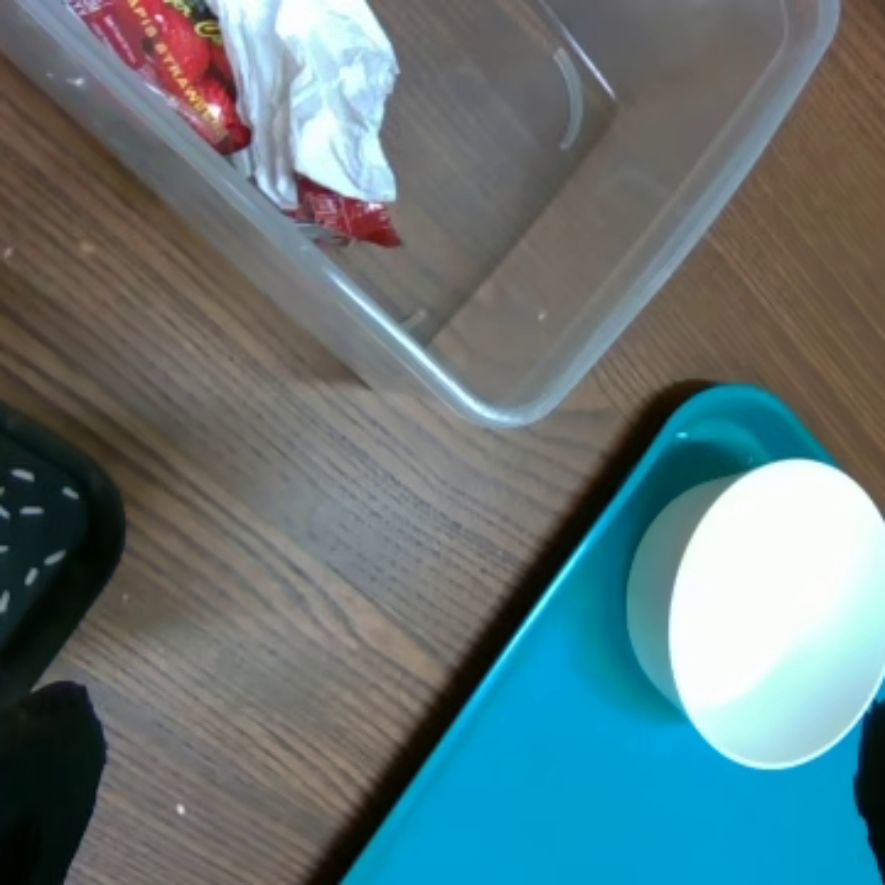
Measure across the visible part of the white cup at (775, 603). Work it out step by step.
Real span ~ 11.4 cm
Edge pixels: (669, 700), (877, 512)
Span in pixels = sqrt((877 - 669)**2 + (700 - 512)**2) = 280 px
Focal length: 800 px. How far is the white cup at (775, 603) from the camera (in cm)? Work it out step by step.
Depth = focal length * real span / span in pixels = 800 * 11.4 / 280 = 32.6 cm
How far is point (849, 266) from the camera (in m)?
0.386
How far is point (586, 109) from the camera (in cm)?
31.9
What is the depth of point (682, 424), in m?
0.325
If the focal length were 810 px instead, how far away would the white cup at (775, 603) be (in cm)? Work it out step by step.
Depth = focal length * real span / span in pixels = 810 * 11.4 / 280 = 33.0 cm
